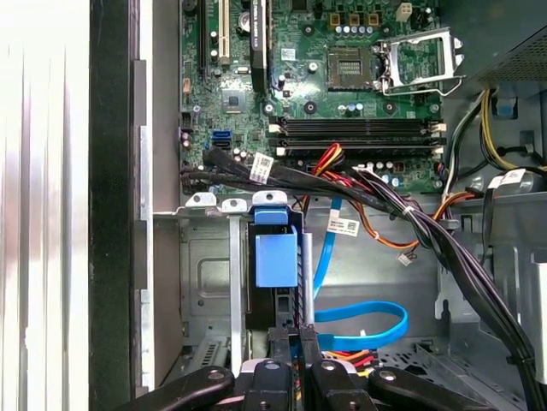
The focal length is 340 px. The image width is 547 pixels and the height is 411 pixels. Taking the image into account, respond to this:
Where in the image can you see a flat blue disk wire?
(367, 341)

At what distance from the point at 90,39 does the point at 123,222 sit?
85 mm

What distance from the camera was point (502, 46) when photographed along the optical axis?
0.817ft

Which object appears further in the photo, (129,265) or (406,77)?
(406,77)

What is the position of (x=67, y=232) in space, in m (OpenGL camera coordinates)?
(-0.098, -0.011, -0.161)

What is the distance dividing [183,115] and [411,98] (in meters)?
0.214

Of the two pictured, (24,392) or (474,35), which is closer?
(24,392)

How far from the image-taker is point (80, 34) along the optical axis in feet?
0.531

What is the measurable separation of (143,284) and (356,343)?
106 mm

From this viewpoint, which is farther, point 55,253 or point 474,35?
point 474,35

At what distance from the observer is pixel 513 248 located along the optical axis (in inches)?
9.12

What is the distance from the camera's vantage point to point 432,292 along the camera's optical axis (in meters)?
0.329

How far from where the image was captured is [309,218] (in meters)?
0.324

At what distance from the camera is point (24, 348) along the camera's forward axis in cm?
16.5

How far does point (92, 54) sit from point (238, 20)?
0.194 m

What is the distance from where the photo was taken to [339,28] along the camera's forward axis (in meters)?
0.314

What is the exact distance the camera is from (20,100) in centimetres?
16.5

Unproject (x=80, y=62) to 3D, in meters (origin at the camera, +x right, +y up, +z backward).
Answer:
(-0.092, 0.071, -0.162)
